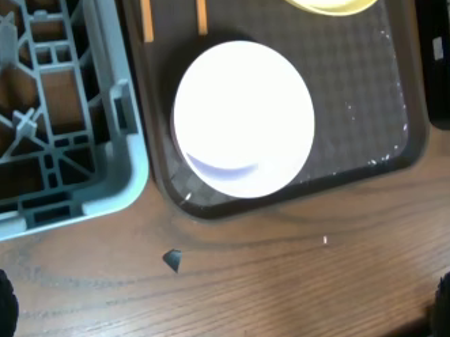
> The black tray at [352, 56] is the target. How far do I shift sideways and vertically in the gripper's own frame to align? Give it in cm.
Right by 13.5 centimetres and down by 4.7 centimetres.
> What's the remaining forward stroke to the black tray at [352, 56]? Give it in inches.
Approx. 14.4 inches.
